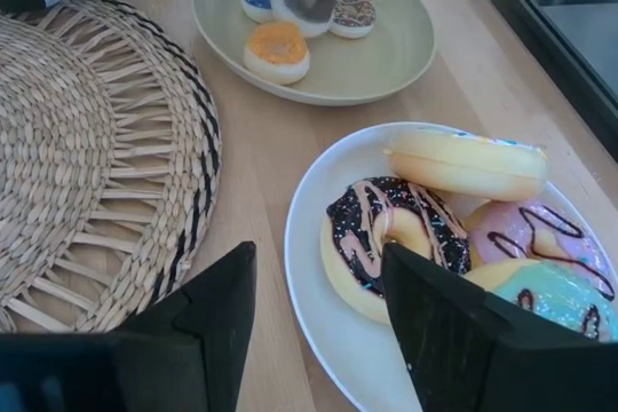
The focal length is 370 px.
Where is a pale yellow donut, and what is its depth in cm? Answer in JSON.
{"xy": [467, 163], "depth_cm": 18.4}
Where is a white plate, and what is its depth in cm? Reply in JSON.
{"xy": [308, 196], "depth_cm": 21.6}
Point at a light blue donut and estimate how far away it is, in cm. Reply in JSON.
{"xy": [538, 300], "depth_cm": 15.6}
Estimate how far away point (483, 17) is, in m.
0.368
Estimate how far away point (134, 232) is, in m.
0.206
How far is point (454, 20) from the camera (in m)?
0.359
